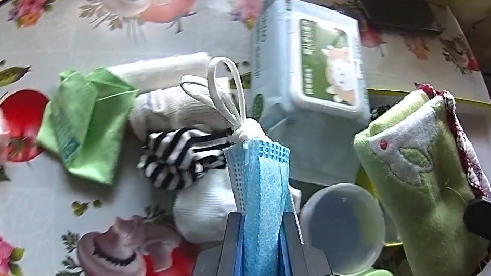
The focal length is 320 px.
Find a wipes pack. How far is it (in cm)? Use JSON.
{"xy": [310, 101], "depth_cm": 23.7}
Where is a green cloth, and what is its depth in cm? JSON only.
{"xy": [84, 117], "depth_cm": 22.3}
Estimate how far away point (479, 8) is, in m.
0.46
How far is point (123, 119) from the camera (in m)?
0.23
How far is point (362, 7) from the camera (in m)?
0.39
